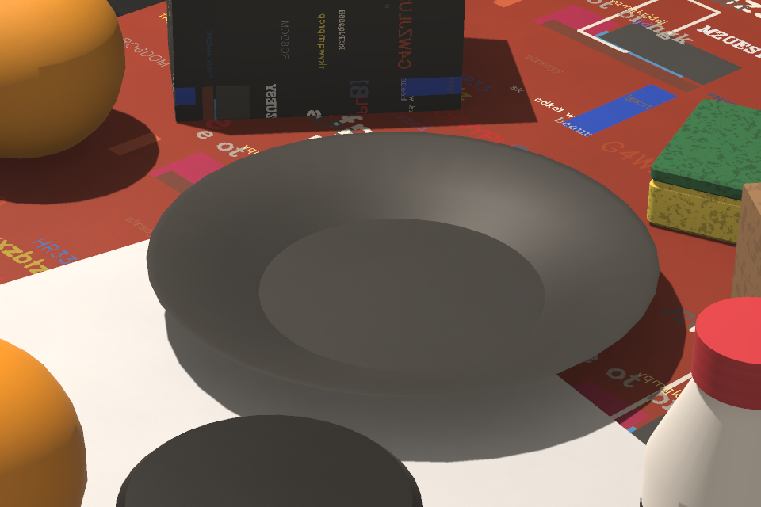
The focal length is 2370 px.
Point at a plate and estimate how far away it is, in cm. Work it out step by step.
Location: (403, 264)
Edge pixels: (146, 257), (658, 271)
Apparent size = √((658 − 146)² + (271 − 257)²) = 512 px
Actual size ≈ 17.3 cm
Depth = focal length × actual size ÷ apparent size = 2370 × 17.3 ÷ 512 = 80.1 cm
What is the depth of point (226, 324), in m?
0.778
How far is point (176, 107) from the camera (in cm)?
92.5
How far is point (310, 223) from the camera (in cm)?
84.9
